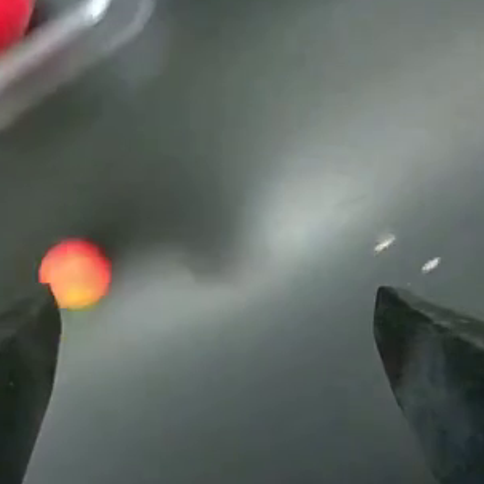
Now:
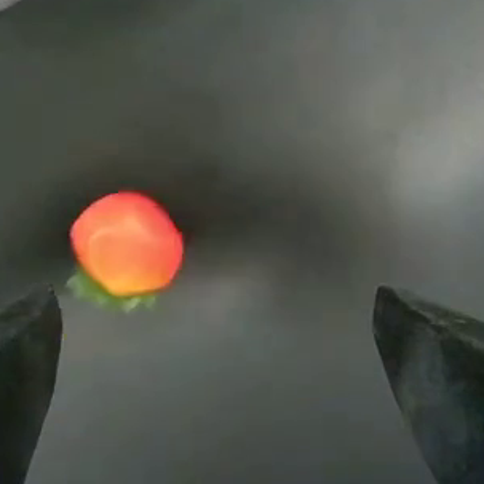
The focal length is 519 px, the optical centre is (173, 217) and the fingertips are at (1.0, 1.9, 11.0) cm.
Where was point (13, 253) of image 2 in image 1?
[2, 291]
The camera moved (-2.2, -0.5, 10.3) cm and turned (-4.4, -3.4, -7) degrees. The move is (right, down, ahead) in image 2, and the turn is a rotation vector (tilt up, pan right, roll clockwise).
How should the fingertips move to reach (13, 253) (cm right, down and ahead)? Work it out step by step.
Match in image 1: (2, 291)
Lens distortion: small
Corrected for the turn = (2, 291) rotated by (4.4, 3.4, 7) degrees = (31, 231)
Parallax in y = 231 - 253 = -22 px
Pixels from centre = 231 - 217 = 14 px
Depth = (focal length * move down - pixels from centre * move ahead) / parallax = (519 * (-0.5) - 14 * 10.3) / (-22) = (-259.5 - 144.2) / (-22) = -403.7 / (-22) = 18.3 cm
Right of the camera = (x - centre x) * depth / focal length = (13 - 173) * 18.3 / 519 = -5.6 cm
Down from the camera = (y - centre y) * depth / focal length = (253 - 217) * 18.3 / 519 = 1.3 cm
From the fingertips = (right, down, depth) - fingertips = (-5.6, 1.3, 18.3) - (1.0, 1.9, 11.0) = (-6.6, -0.6, 7.3) cm
Between the fingers? no
